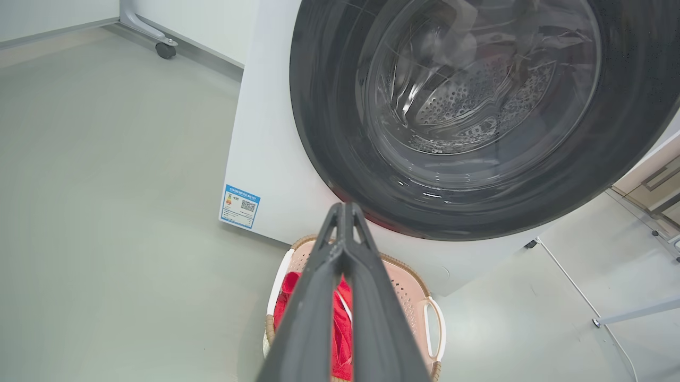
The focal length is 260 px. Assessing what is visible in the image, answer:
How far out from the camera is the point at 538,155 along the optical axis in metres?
0.398

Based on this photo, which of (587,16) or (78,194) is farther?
(78,194)

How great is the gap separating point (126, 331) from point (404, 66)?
57.3cm

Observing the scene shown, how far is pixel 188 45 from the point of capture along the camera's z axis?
1.038 meters

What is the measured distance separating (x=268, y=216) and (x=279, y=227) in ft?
0.117

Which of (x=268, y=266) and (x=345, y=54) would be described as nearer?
(x=345, y=54)

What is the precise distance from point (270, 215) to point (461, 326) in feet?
1.954

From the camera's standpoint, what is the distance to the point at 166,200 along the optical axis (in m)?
0.568

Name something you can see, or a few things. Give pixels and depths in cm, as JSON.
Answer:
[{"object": "basket", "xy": [409, 288], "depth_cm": 52.6}]

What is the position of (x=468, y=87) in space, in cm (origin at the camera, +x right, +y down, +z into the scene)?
(18.8, -16.9, 37.3)

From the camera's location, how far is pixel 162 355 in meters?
0.387

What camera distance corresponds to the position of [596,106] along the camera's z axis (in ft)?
1.064

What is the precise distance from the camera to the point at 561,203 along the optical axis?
0.406 meters

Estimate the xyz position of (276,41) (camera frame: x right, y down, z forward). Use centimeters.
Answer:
(-8.3, -21.3, 33.6)

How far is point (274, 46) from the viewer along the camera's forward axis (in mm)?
341

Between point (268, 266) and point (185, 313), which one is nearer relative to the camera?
point (185, 313)

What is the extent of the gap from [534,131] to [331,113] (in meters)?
0.314

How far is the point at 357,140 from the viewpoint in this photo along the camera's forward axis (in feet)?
1.310
